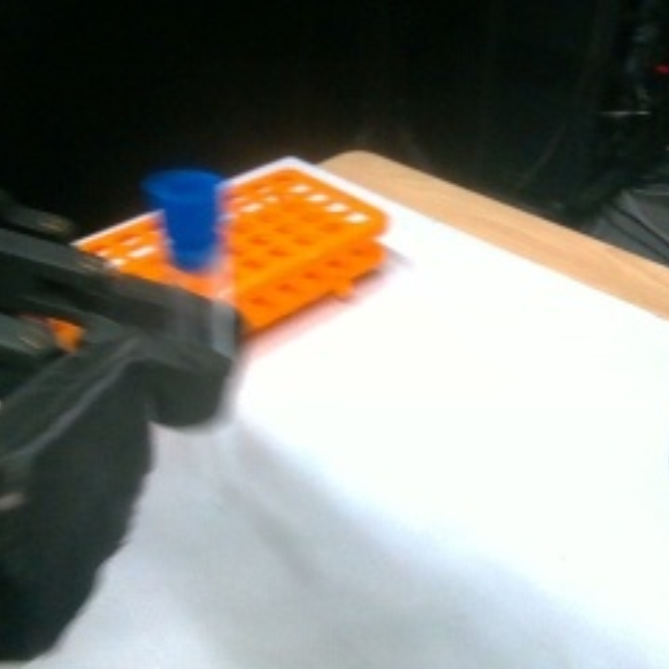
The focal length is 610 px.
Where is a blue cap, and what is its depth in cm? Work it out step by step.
Location: (182, 193)
Opposite edges: (182, 171), (182, 268)
Size in the image = 268 - 171 = 97 px
Actual size ≈ 2.3 cm
Distance from the camera = focal length * actual size / size in the image = 610 * 2.3 / 97 = 14.5 cm
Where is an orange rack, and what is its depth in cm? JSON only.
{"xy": [302, 229], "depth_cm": 42.0}
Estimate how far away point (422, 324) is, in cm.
41.3
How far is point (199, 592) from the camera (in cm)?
26.9
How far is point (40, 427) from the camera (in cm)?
6.4
